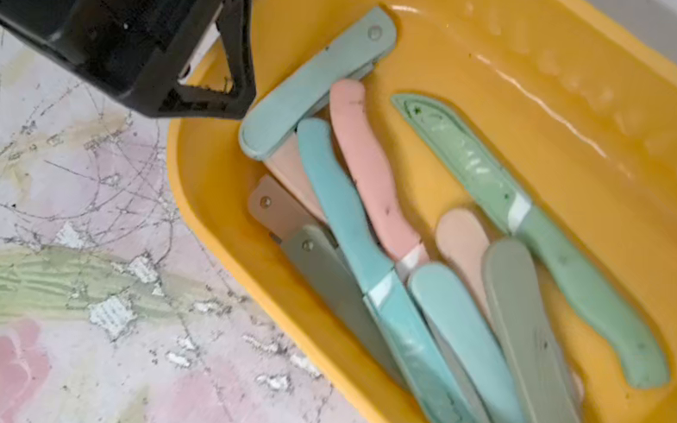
Where along the depth axis is the point at (209, 346), counting from the camera? Answer in a sentence.
The point at (209, 346) lies at roughly 30.6 centimeters from the camera.
Where along the depth axis is the point at (626, 302), counting from the camera? Answer in a sentence.
The point at (626, 302) lies at roughly 25.9 centimeters from the camera.
Where along the depth axis is the point at (176, 139), counting from the camera? Answer in a sentence.
The point at (176, 139) lies at roughly 26.1 centimeters from the camera.
